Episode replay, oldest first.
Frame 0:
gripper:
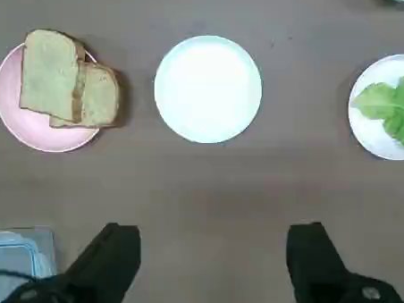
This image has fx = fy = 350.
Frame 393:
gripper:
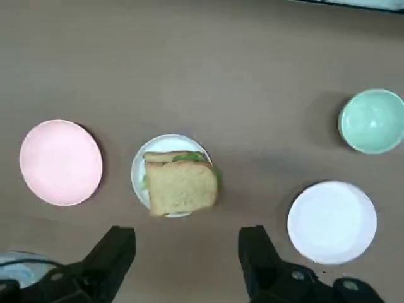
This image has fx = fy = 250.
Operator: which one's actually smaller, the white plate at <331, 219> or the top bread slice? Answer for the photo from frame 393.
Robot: the top bread slice
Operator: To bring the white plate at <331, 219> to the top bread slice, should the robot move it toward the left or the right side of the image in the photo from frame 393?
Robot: left
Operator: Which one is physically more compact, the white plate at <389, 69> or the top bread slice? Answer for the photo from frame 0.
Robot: the top bread slice
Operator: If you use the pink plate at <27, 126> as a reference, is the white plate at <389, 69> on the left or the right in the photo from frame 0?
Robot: right
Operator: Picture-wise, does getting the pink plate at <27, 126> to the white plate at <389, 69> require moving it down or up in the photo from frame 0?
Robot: up
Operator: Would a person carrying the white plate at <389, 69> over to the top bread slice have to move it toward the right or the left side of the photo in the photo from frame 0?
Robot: left
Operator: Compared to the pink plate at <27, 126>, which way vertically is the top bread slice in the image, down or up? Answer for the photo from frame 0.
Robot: up
